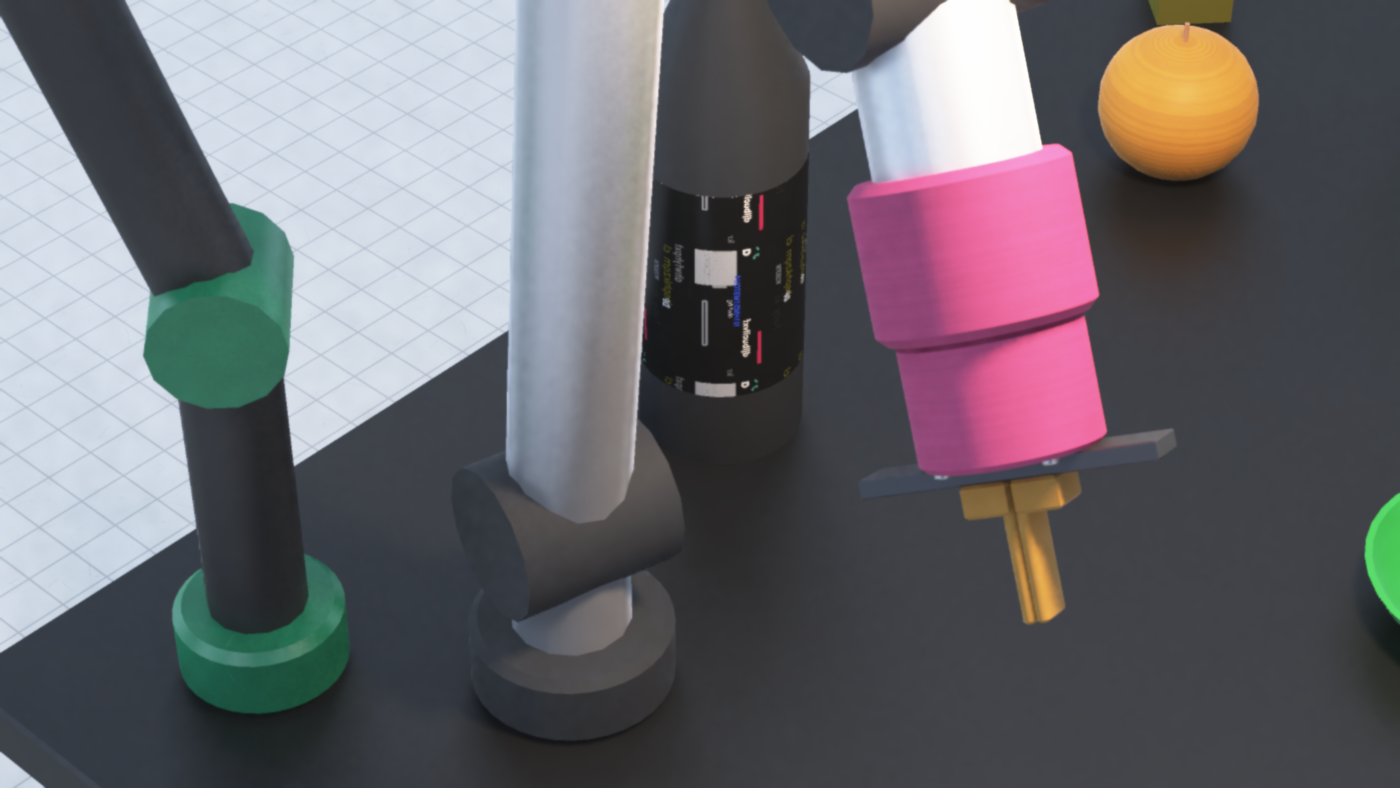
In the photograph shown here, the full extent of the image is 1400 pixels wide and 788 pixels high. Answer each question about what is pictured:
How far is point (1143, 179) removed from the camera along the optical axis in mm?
1565

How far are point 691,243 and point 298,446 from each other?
128.3 centimetres

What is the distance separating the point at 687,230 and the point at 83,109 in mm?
312

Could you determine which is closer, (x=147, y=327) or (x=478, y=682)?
(x=147, y=327)

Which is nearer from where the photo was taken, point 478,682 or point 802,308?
point 478,682

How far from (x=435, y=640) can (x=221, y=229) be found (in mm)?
244

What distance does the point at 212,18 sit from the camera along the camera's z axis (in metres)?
3.063

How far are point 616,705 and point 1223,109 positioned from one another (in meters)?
0.483

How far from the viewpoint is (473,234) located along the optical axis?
2780mm

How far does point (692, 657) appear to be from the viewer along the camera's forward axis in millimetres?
1295

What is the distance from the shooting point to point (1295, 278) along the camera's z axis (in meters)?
1.500

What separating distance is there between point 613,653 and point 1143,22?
1.976 feet

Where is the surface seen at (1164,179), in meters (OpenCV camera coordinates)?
(0.237, -0.109, 1.552)

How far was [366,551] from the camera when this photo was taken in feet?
4.419

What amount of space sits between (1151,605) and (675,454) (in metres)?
0.230

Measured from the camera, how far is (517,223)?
1104 mm

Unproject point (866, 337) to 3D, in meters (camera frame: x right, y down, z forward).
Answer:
(0.080, -0.027, 1.464)

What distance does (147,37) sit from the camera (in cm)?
303.6

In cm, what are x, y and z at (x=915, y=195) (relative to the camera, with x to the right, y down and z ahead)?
(6.2, -5.7, 87.1)

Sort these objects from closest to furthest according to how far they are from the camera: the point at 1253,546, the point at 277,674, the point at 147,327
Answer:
the point at 147,327, the point at 277,674, the point at 1253,546

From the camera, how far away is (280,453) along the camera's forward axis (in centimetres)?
120.9

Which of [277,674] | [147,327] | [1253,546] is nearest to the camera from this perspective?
[147,327]
